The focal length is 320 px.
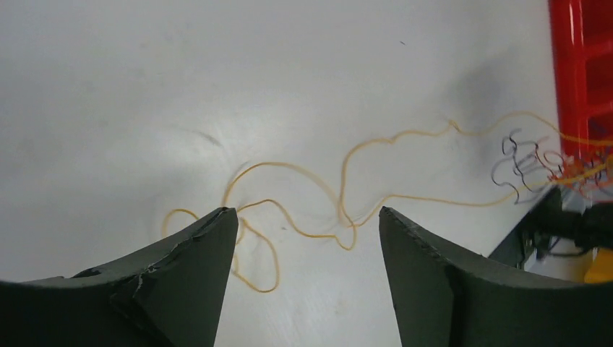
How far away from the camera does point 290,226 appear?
337mm

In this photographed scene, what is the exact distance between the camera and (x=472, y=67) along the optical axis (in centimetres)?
49.3

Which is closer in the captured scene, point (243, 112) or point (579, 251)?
point (243, 112)

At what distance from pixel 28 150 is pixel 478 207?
0.60m

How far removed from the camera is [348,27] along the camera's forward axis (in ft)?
1.17

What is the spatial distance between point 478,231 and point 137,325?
596mm

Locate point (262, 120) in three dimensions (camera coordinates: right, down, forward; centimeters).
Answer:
(-4.7, -5.1, 31.0)

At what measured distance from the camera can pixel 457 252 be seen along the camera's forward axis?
88 mm

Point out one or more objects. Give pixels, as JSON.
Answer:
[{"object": "yellow strand", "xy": [311, 235]}]

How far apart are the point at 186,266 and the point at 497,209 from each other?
630mm

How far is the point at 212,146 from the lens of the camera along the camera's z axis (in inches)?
11.28

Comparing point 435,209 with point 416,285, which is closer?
point 416,285

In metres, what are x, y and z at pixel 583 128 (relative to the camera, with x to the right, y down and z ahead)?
(0.605, -0.095, 0.674)

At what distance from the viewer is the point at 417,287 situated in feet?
0.31

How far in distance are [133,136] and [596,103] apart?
872 mm

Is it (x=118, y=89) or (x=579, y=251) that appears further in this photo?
(x=579, y=251)

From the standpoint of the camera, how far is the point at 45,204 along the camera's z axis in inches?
8.86

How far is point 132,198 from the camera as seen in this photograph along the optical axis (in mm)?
255
